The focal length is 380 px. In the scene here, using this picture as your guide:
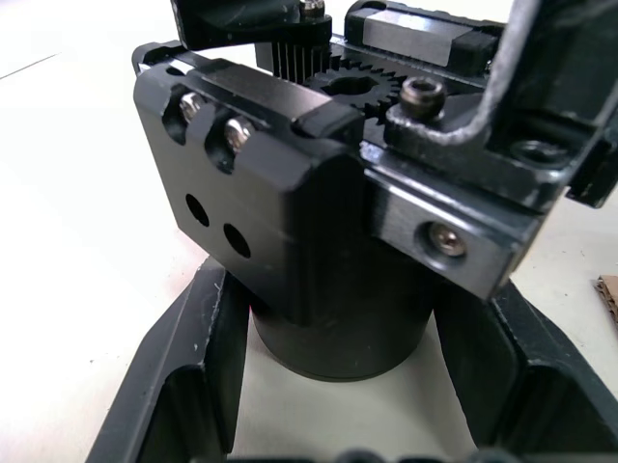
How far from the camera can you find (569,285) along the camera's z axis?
10.1 cm

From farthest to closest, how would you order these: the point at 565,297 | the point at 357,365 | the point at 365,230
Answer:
the point at 565,297, the point at 357,365, the point at 365,230

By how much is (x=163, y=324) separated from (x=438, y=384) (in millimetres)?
62

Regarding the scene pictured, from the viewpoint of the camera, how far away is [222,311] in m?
0.065

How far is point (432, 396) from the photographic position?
0.276 ft

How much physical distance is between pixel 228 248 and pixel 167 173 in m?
0.017

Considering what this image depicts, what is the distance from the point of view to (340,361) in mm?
75

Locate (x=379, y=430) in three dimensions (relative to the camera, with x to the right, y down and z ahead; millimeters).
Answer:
(15, 42, 79)

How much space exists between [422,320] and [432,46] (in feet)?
0.169

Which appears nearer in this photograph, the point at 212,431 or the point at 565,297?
the point at 212,431

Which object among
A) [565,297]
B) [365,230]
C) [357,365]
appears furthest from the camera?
[565,297]

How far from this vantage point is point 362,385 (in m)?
0.086

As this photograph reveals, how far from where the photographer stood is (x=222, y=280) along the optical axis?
0.070 metres

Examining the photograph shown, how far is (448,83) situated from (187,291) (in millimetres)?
57

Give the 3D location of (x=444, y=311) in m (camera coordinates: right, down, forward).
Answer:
(0.028, 0.017, 0.078)

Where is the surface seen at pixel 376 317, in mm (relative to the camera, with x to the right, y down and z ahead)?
(12, 16, 68)

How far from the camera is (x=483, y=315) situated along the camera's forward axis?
0.066 metres

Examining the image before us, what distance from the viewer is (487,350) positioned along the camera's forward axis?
0.065 meters

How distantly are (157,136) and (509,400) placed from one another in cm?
7.1

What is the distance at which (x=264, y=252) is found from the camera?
5.3 centimetres

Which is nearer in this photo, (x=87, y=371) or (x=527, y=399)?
(x=527, y=399)

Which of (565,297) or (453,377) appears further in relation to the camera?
(565,297)
